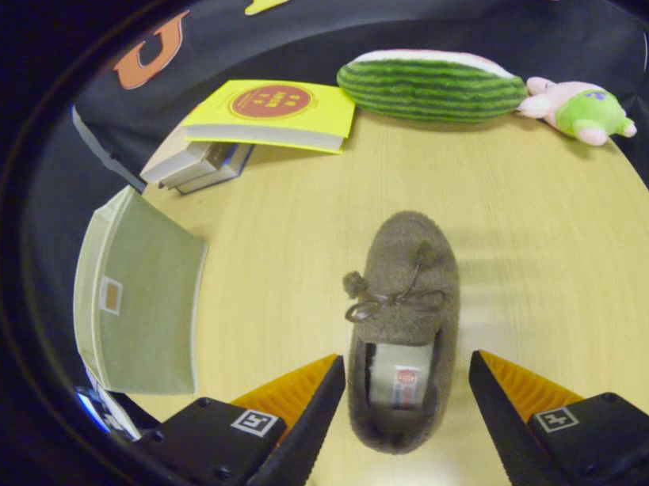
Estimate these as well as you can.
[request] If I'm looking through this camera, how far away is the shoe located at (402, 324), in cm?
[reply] Somewhere near 15.4 cm.
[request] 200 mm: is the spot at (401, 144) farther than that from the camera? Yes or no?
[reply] Yes.
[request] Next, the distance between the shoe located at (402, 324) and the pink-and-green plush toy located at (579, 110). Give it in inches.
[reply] I'd say 16.0 in.
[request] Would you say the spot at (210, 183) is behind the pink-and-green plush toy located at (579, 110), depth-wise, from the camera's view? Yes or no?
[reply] Yes.
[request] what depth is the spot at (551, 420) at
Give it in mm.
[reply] Close to 37 mm.
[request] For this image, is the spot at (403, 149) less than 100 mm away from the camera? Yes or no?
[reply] No.
